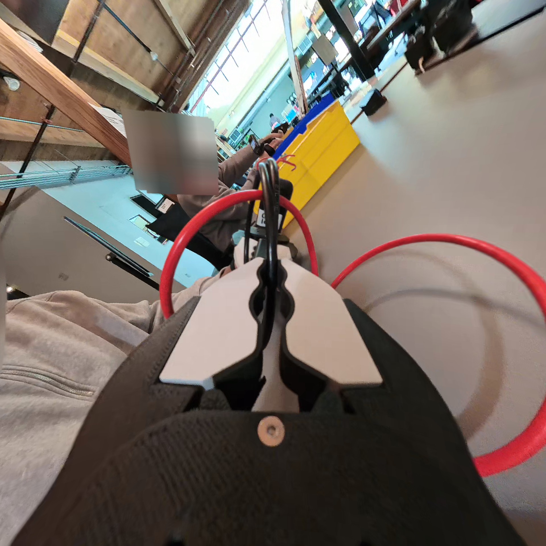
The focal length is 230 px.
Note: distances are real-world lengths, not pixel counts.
Q: Length of the straight line joining the spot at pixel (297, 328) and the spot at pixel (537, 250)? Use a full sentence.
A: The spot at pixel (297, 328) and the spot at pixel (537, 250) are 0.166 m apart.
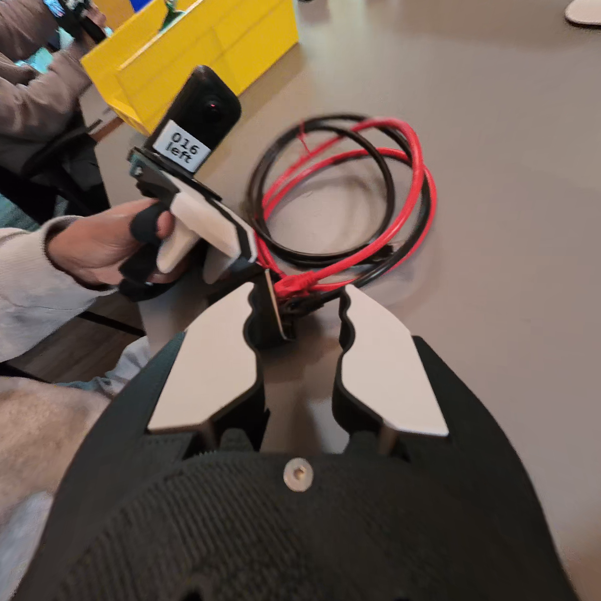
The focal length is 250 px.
Q: Length of the straight line joining the spot at pixel (533, 340) and the spot at pixel (509, 574)? Use a full sentence.
A: The spot at pixel (533, 340) and the spot at pixel (509, 574) are 0.140 m apart.
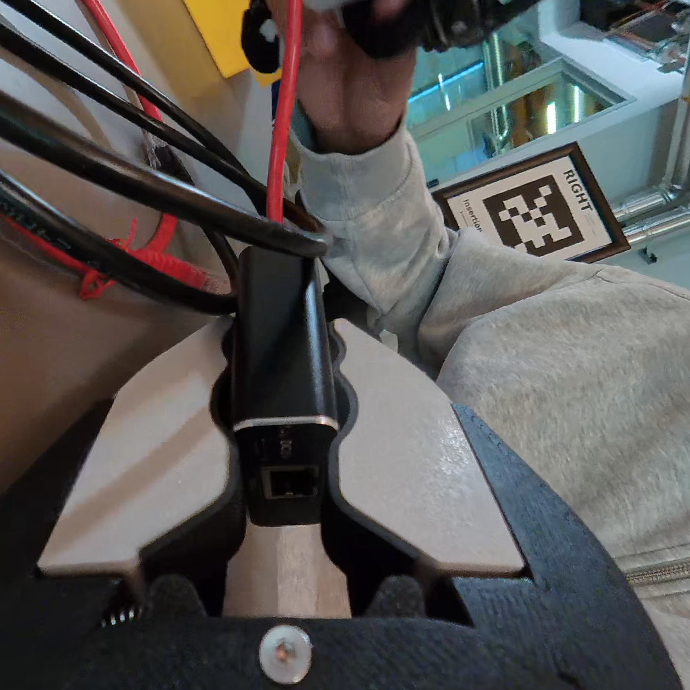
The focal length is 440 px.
Q: Length of the straight line joining the spot at pixel (104, 315) and the spot at pixel (427, 249)? Use a full sentence.
A: The spot at pixel (104, 315) and the spot at pixel (427, 249) are 0.346 m apart.
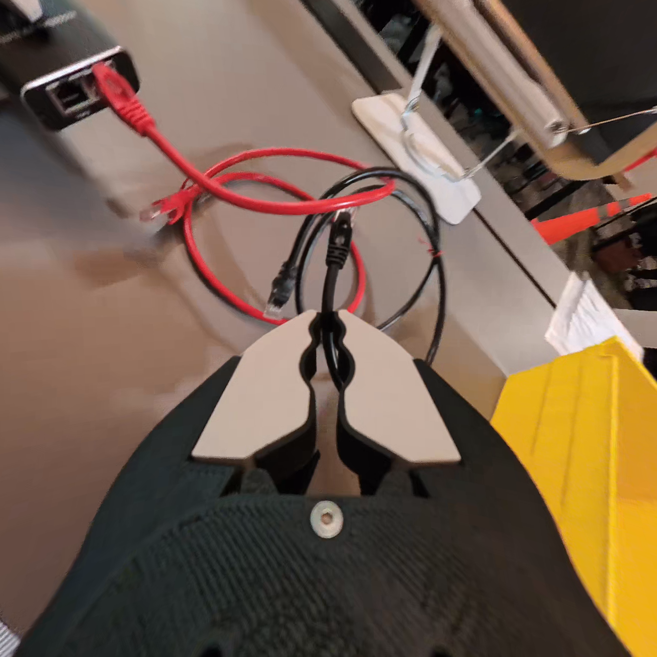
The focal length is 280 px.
Q: Length of the straight line joining the spot at pixel (58, 7) and the spot at pixel (316, 251)? Use a full sentence.
A: The spot at pixel (58, 7) and the spot at pixel (316, 251) are 0.186 m apart.
